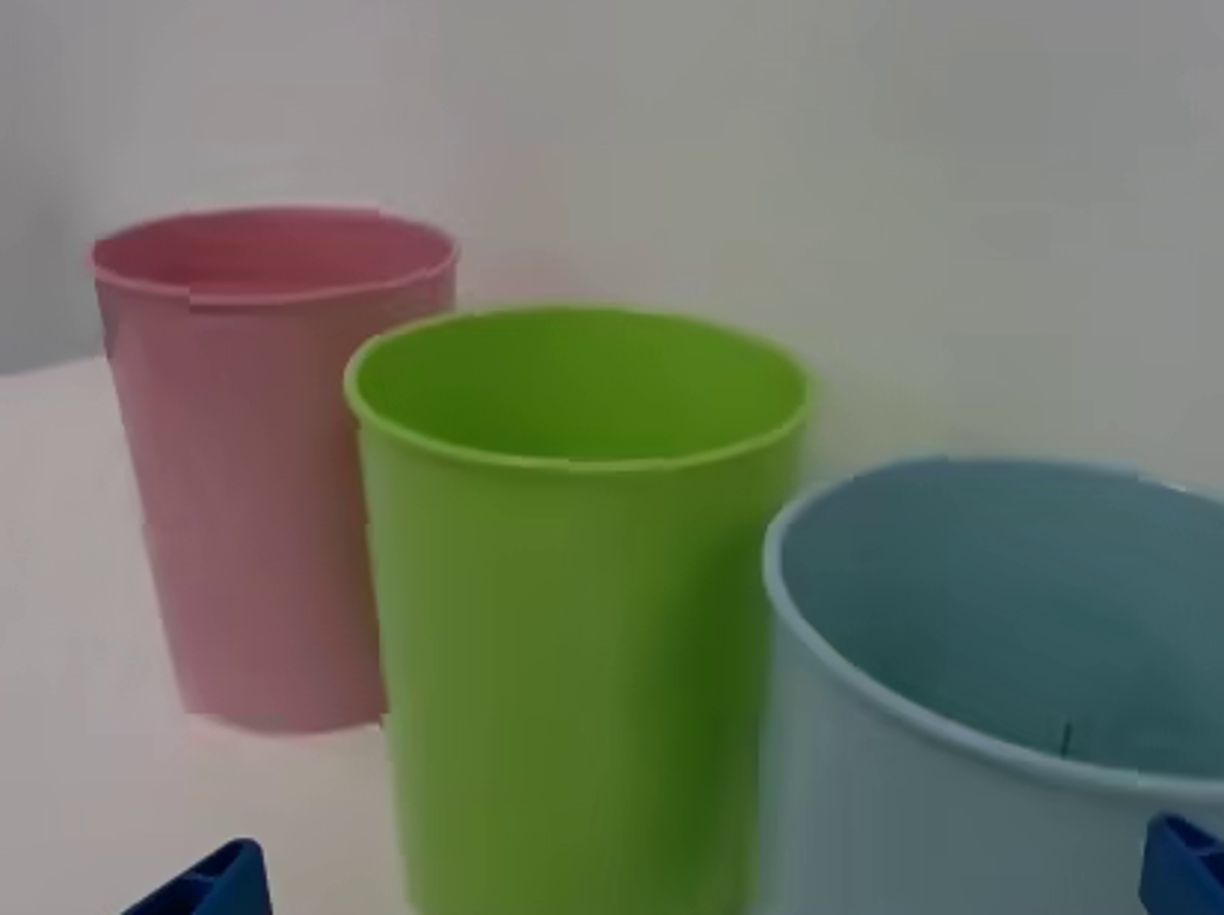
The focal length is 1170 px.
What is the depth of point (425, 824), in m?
0.45
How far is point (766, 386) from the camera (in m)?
0.44
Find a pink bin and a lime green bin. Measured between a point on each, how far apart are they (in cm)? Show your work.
Pink bin: pixel (229, 362), depth ≈ 48.1 cm
Lime green bin: pixel (570, 614), depth ≈ 36.8 cm
Offset across the image ≈ 18.1 cm
Depth offset = 48.1 - 36.8 = 11.3 cm
Total distance = sqrt(offset across the image^2 + depth offset^2) = sqrt(18.1^2 + 11.3^2) = 21.3 cm
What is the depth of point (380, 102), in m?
0.65
